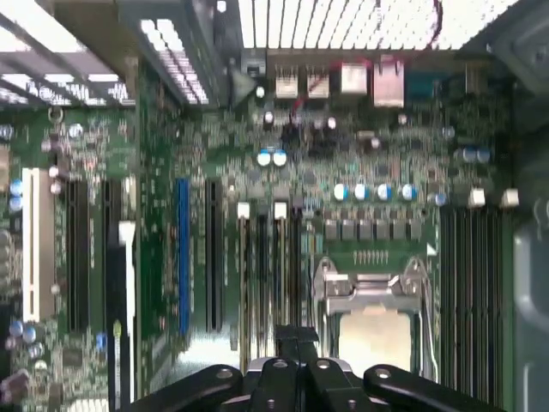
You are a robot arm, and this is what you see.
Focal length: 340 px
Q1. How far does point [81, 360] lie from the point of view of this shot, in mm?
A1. 204 millimetres

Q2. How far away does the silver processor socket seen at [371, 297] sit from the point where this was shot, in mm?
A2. 204 millimetres

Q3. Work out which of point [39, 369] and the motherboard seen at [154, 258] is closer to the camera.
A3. The motherboard seen at [154, 258]

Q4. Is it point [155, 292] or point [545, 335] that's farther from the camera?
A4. Point [545, 335]

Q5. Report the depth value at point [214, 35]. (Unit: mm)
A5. 145 millimetres

